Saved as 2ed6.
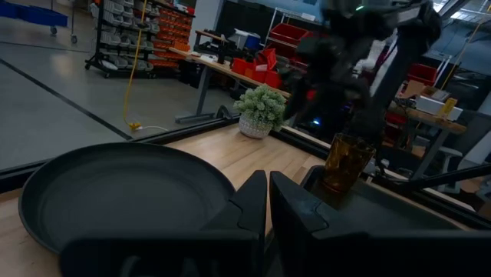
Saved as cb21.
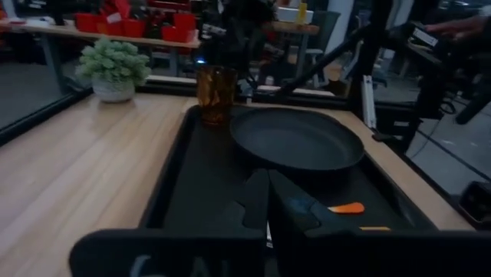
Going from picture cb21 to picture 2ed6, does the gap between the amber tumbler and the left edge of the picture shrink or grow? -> grow
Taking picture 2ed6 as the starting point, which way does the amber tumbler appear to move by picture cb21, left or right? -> left
